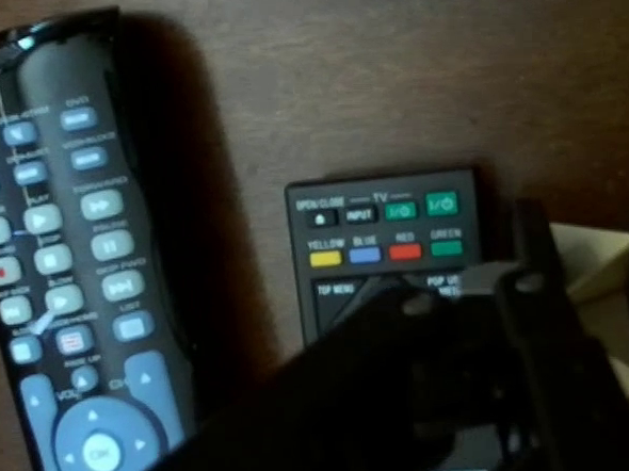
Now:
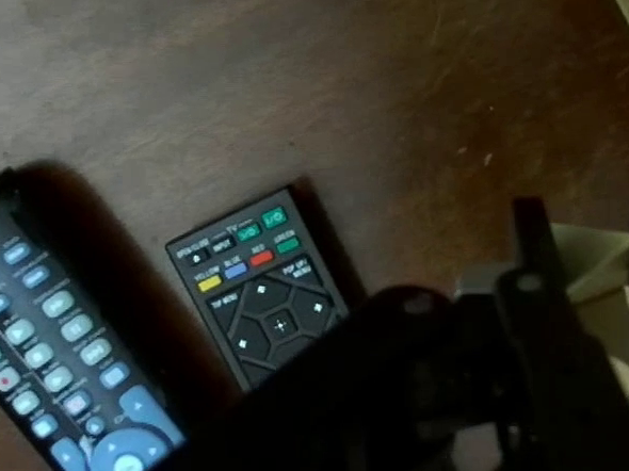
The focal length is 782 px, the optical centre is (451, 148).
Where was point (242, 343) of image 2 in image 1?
hidden
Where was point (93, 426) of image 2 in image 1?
[80, 379]
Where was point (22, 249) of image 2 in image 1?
[87, 117]
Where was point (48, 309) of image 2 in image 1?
[87, 207]
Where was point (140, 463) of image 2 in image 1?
[118, 451]
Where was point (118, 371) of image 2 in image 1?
[140, 323]
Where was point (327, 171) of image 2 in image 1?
[504, 174]
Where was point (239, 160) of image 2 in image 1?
[397, 113]
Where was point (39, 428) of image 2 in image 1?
[18, 350]
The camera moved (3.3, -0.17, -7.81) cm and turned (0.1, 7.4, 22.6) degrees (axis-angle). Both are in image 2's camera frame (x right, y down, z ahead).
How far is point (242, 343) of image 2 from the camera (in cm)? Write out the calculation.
Same point in image 1: hidden, so can't triangulate
Estimated depth ≈ 25.3 cm
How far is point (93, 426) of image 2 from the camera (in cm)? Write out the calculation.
Same point in image 1: (80, 379)
Lens distortion: small
With the camera's turn undone = (80, 379) rotated by (-0.1, -7.4, -22.6) degrees = (80, 549)
Parallax in y = 549 - 426 = 123 px
Pixels from centre = 549 - 148 = 401 px
Depth = (focal length · move down - pixels from centre · move ahead) / parallax = (782 · (-0.17) - 401 · (-7.81)) / 123 = (-132.94 - (-3131.81)) / 123 = 2998.87 / 123 = 24.4 cm
